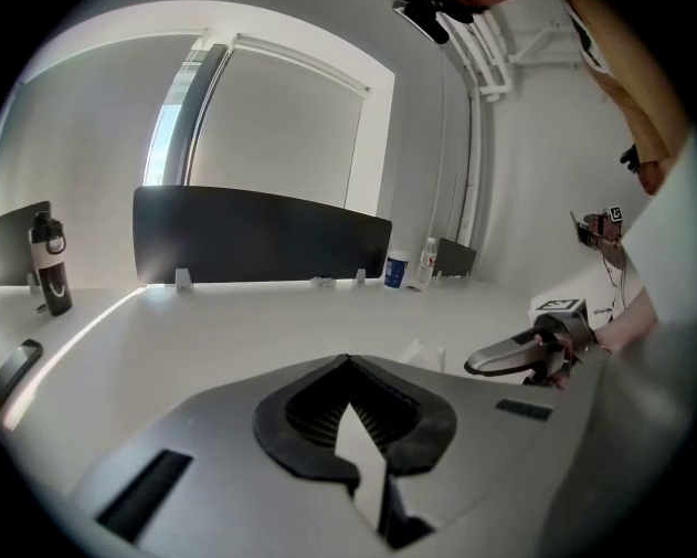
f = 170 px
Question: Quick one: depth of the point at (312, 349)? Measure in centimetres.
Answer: 25.5

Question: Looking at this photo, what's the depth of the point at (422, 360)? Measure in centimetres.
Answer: 20.1

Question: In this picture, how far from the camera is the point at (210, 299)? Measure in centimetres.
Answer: 31.6

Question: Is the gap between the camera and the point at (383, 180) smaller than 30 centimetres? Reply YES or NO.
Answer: NO.

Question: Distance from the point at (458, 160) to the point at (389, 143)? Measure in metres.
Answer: 0.880

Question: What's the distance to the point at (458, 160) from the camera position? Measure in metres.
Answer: 1.001

